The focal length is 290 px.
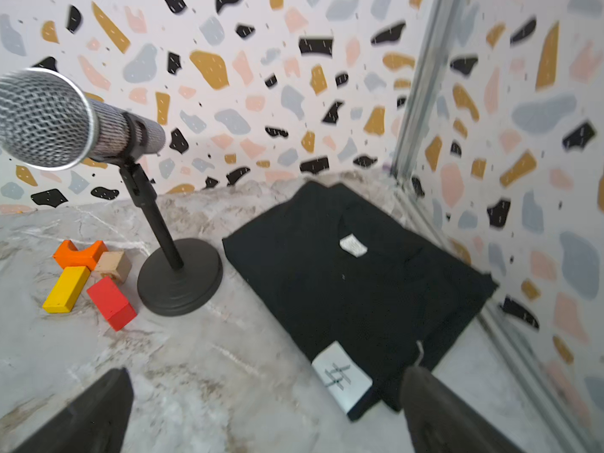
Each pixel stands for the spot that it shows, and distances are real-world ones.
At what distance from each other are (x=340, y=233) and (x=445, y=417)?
34.4 cm

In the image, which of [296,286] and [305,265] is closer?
[296,286]

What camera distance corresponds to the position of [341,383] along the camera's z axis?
0.281 m

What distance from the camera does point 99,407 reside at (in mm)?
73

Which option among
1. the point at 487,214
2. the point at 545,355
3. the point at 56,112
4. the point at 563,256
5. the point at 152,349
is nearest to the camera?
the point at 56,112

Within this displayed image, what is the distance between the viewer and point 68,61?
356 millimetres

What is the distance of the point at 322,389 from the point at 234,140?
37.6 cm

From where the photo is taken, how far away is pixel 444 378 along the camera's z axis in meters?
0.313

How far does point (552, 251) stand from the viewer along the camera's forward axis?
13.73 inches

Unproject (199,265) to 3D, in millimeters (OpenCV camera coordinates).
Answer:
(-137, 48, 368)

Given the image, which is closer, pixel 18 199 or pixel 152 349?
pixel 152 349

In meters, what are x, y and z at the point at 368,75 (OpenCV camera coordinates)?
(0.103, -0.227, 0.468)

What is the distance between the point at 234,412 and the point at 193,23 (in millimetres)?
443

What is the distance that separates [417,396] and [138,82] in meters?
0.479

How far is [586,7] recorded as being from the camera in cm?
29.7

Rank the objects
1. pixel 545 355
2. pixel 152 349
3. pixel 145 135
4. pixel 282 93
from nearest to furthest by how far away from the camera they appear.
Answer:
pixel 145 135 → pixel 152 349 → pixel 545 355 → pixel 282 93

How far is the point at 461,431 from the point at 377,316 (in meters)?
0.262

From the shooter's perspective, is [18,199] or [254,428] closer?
[254,428]

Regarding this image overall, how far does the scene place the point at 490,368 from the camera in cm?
32.2

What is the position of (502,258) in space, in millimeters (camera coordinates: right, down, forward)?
(258, 37, 410)

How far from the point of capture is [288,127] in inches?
19.45

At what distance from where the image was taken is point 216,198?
48.9 cm

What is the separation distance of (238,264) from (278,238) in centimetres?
6.6
